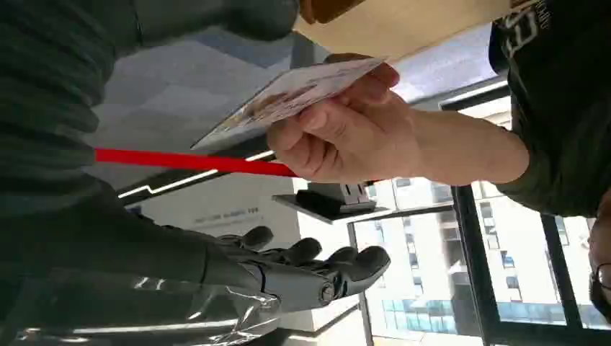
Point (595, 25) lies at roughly 21.3 inches from the camera.
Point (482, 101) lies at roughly 105.8 inches from the camera.
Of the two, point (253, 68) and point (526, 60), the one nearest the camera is point (526, 60).
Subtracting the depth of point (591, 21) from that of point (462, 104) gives 87.8 inches.
